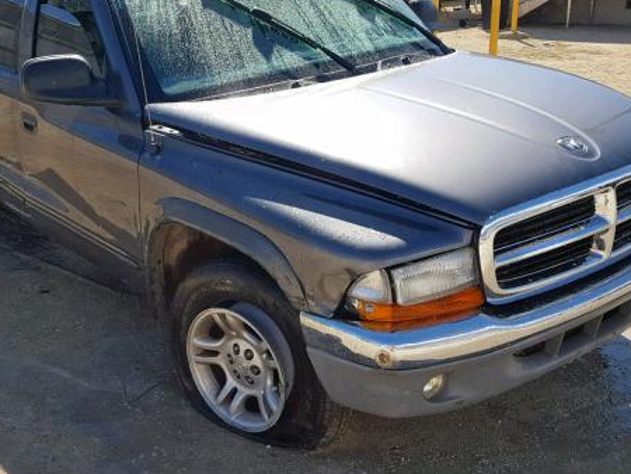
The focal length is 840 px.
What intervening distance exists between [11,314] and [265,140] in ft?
7.47

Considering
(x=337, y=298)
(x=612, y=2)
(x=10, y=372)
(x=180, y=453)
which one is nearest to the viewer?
(x=337, y=298)

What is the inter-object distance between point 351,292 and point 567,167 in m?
0.90

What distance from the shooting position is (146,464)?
3294mm

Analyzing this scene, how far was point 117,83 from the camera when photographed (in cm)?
350

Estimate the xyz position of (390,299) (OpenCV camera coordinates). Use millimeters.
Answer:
(235, 195, 2664)

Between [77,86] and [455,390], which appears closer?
[455,390]

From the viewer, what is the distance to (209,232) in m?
3.11

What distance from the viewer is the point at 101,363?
4.08 metres

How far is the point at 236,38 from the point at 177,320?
125 centimetres

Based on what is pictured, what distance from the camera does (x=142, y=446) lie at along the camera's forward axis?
3.40 m

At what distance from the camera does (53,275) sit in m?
5.14

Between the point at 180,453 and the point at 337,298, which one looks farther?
the point at 180,453

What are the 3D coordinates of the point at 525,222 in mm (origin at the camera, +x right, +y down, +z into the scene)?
(693, -49, 2798)

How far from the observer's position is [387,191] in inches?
109

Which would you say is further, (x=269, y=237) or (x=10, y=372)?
(x=10, y=372)

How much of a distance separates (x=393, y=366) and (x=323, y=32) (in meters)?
1.86

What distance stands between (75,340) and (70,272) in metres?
0.94

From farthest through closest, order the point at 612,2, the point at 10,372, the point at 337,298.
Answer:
the point at 612,2 > the point at 10,372 > the point at 337,298

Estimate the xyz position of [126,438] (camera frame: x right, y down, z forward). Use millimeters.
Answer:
(-772, 822, 3469)

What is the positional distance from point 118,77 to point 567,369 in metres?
2.41

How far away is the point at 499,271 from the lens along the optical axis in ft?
9.11

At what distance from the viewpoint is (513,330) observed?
2727 millimetres
